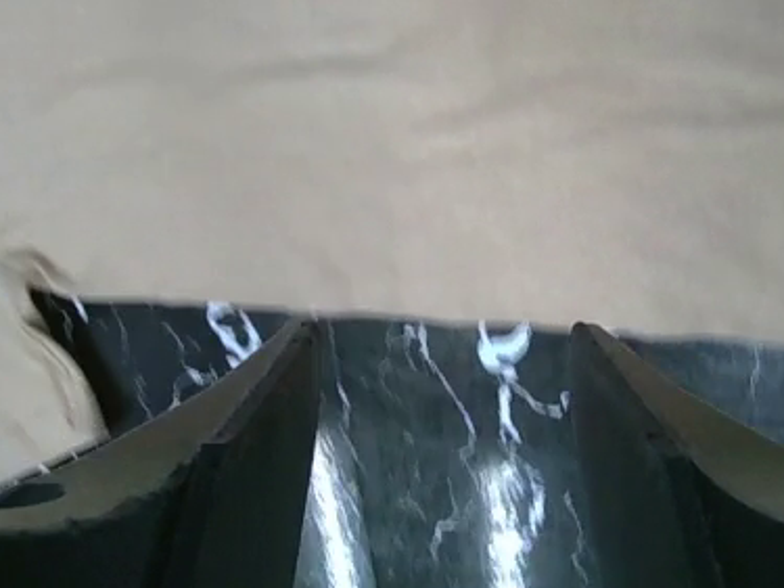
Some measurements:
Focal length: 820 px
**How far to the left or right of where the gripper is pointing is the tan cloth at (617,26)? Tell me briefly.**
5.5 cm right or so.

**Is the tan cloth at (617,26) beyond where the jaws end up after a 9 cm advance along their pointing direction? Yes or no?**
Yes.

